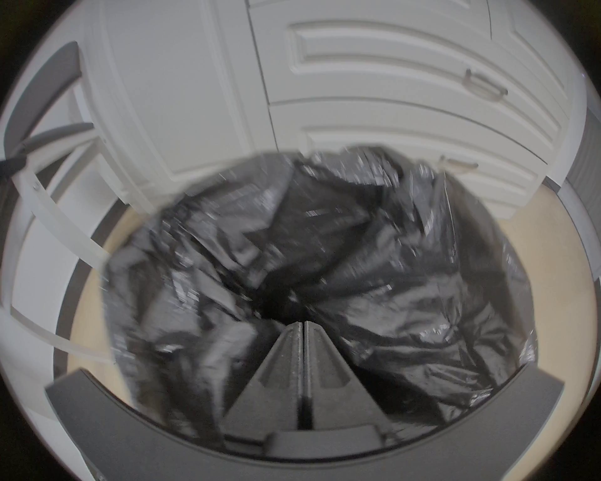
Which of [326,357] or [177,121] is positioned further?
[177,121]

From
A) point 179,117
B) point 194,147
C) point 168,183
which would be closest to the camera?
point 179,117

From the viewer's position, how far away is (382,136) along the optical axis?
25.5cm

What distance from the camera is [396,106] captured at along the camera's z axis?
0.203 m

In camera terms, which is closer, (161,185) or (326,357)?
(326,357)

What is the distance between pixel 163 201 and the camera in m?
0.477

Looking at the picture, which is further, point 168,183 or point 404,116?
point 168,183

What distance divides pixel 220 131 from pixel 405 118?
36.1 centimetres

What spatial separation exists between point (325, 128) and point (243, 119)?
0.159 meters

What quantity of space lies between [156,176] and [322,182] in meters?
0.555

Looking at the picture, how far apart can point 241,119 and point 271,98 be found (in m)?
0.073

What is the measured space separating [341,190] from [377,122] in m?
0.237

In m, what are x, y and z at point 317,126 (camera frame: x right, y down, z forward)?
(0.031, -0.211, 0.261)

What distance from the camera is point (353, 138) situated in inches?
10.64

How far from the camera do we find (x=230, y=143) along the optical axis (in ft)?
0.987

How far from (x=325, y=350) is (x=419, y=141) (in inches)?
14.77

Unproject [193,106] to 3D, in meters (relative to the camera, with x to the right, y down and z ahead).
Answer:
(-0.215, -0.269, 0.226)

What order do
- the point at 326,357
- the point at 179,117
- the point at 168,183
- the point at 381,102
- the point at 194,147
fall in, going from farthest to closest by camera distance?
the point at 168,183, the point at 194,147, the point at 179,117, the point at 381,102, the point at 326,357

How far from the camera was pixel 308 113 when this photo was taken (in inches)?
9.53

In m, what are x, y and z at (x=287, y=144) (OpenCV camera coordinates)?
(-0.027, -0.194, 0.298)

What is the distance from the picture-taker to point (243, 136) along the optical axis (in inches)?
11.36

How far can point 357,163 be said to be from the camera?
0.364 ft

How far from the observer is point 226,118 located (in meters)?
0.255
